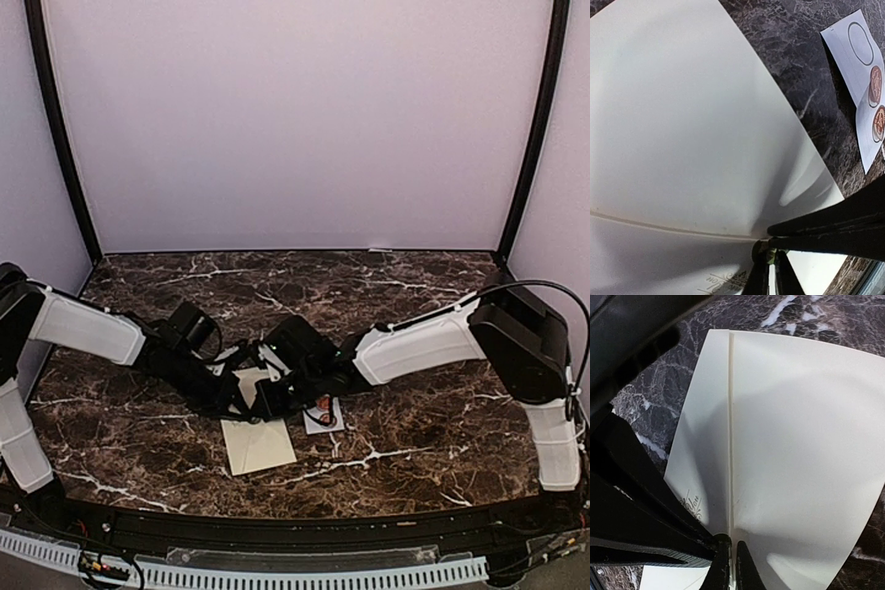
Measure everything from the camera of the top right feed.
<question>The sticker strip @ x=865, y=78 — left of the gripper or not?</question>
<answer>No</answer>
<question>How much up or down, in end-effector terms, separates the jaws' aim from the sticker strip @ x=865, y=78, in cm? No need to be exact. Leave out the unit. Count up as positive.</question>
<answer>8</answer>
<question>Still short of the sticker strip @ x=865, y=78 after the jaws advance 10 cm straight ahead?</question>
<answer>No</answer>
